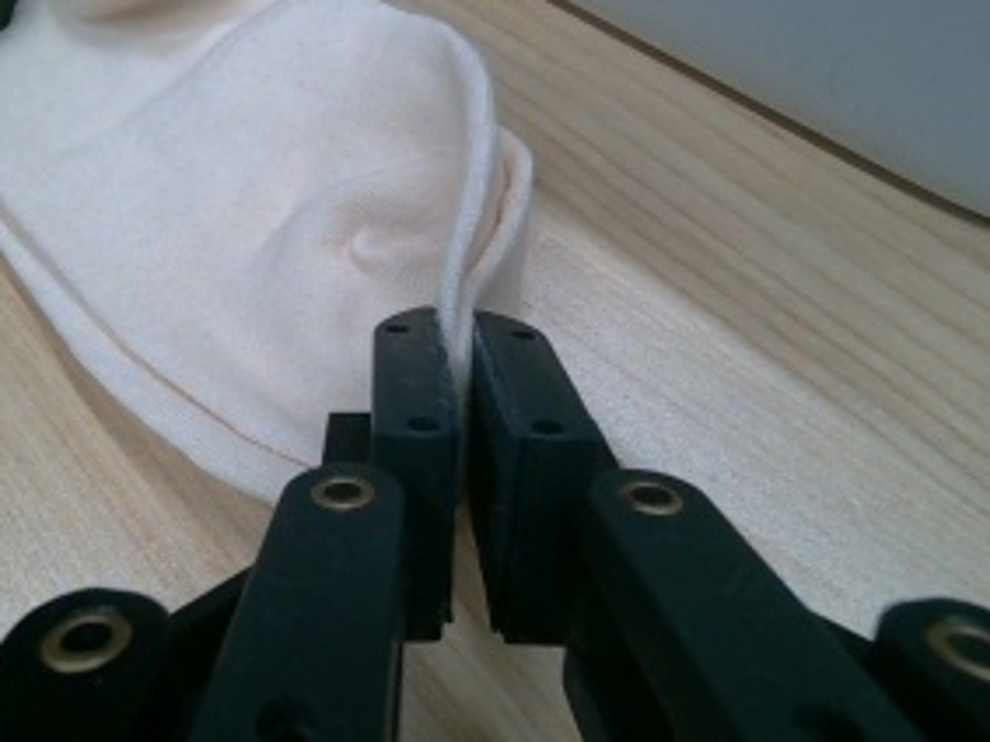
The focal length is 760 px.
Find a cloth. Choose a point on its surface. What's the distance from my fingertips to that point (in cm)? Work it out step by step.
Where the fingertips would meet: pixel (450, 393), depth ≈ 11.2 cm
Cloth: pixel (239, 166), depth ≈ 13.7 cm
Forward = object depth - fingertip depth = 13.7 - 11.2 = 2.5 cm
Right of the fingertips ≈ -3.6 cm
Down from the fingertips ≈ -4.0 cm
Straight-line distance = sqrt(forward^2 + right^2 + down^2) = sqrt(2.5^2 + (-3.6)^2 + (-4.0)^2) = 5.9 cm
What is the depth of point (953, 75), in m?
0.110
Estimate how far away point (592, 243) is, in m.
0.132
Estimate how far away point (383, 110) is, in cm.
13.6
